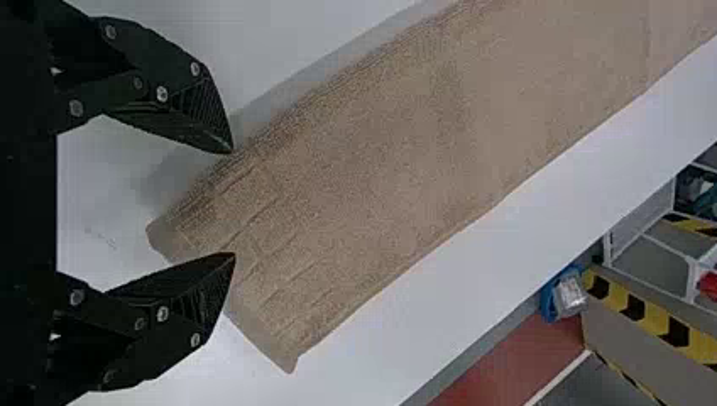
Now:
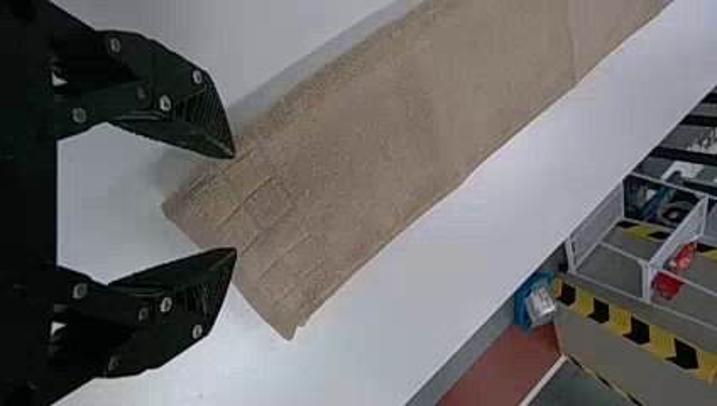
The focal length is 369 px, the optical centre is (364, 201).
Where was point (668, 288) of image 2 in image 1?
[715, 290]
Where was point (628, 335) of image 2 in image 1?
[663, 336]
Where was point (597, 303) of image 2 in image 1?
[632, 299]
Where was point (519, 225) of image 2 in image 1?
[562, 206]
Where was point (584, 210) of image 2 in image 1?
[642, 194]
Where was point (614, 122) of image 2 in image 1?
[696, 87]
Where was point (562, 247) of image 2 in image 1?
[601, 239]
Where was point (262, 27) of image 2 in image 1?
out of view
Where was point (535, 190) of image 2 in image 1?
[585, 164]
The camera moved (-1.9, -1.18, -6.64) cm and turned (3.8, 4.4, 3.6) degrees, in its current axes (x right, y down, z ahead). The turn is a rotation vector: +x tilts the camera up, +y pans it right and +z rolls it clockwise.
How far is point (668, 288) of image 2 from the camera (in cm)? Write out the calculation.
Match in image 1: (715, 290)
Lens distortion: small
With the camera's turn undone = (715, 290) rotated by (-3.8, -4.4, -3.6) degrees = (675, 289)
Disparity in x = 675 - 668 = 7 px, too small to triangulate
Estimated depth: about 176.3 cm
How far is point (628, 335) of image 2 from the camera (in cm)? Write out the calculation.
Match in image 1: (663, 336)
Lens distortion: small
With the camera's turn undone = (663, 336) rotated by (-3.8, -4.4, -3.6) degrees = (633, 338)
Disparity in x = 633 - 628 = 5 px, too small to triangulate
Estimated depth: about 189.5 cm
